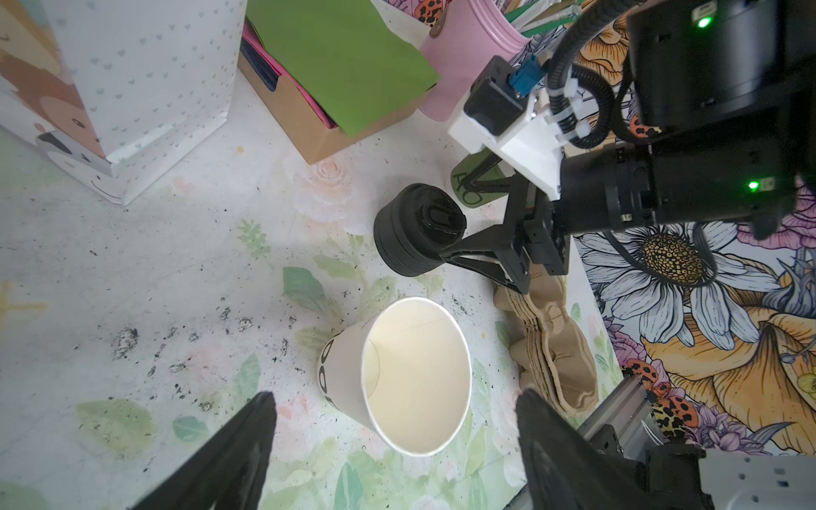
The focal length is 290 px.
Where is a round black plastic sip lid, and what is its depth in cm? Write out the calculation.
Pixel: (420, 224)
Edges: (384, 260), (452, 199)
Size in the image = √((452 - 384)² + (260 - 199)²) = 91 px
Actual size ≈ 10.2 cm
Distance = focal length × actual size / size in the image = 290 × 10.2 / 91 = 32.5 cm
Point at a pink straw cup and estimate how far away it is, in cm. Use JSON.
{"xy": [477, 34], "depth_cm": 35.7}
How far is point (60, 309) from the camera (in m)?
0.178
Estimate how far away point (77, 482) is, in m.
0.162
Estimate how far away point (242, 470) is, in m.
0.078
